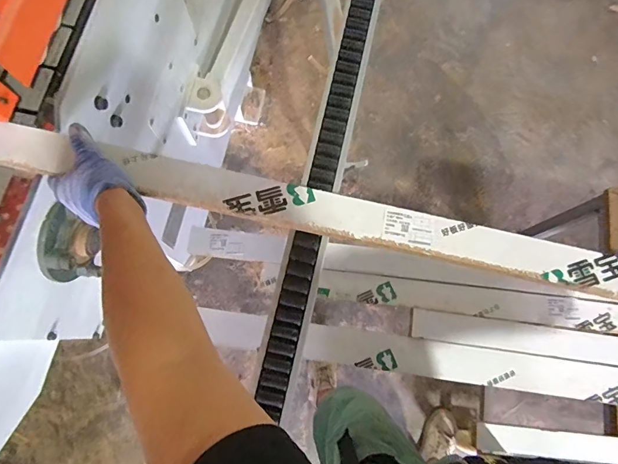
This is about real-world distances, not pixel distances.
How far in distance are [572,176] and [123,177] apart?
172.3cm

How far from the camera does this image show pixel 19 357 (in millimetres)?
634

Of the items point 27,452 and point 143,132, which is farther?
point 27,452

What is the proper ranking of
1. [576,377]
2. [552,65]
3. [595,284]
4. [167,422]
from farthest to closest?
1. [552,65]
2. [576,377]
3. [595,284]
4. [167,422]

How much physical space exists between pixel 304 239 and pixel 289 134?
1118 mm

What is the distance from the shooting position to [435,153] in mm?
1593

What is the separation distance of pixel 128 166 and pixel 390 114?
1.343 meters

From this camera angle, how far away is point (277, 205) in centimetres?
45.9

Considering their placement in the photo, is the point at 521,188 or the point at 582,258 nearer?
the point at 582,258

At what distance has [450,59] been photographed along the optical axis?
1.752 meters

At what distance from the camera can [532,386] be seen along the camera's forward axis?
64.3cm

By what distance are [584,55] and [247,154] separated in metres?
1.562

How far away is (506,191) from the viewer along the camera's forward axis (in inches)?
61.35

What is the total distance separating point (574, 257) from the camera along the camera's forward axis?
1.522ft

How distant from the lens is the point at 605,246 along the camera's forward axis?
72.8 centimetres

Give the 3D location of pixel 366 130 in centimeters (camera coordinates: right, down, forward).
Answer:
(23.7, -41.6, 159.8)

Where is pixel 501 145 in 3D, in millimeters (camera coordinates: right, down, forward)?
(784, -354, 1567)

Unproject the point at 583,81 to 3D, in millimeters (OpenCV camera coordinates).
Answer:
(1209, -660, 1684)

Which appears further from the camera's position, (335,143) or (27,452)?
(27,452)

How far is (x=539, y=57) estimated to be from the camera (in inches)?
68.04

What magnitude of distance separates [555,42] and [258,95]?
1359mm

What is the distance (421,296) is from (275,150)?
40.56 inches

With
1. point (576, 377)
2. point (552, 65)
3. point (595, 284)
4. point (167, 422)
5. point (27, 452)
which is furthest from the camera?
point (552, 65)
